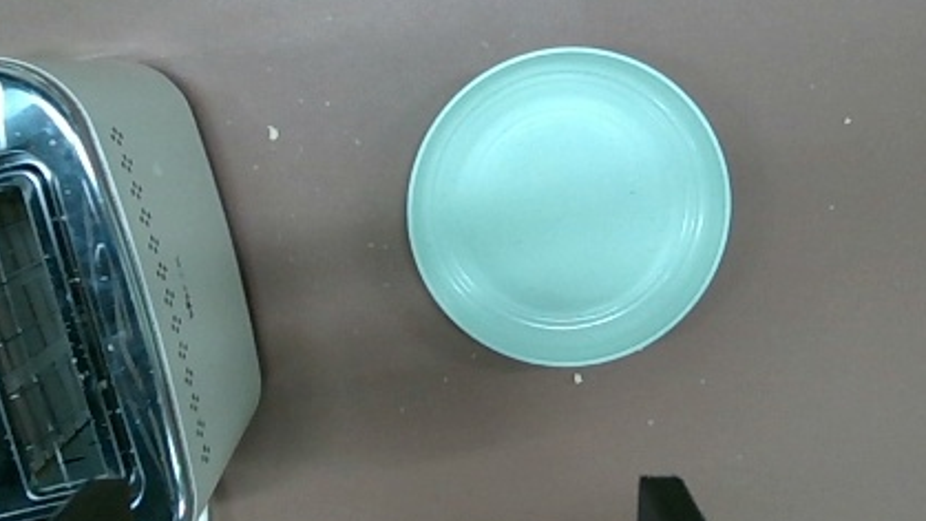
(1) If this photo were rotated 90 degrees counterclockwise, would the toaster end up nearer the bottom or top?
Solution: Bottom
(2) If the photo were rotated 360 degrees, which side would the toaster end up on, left or right?
Solution: Left
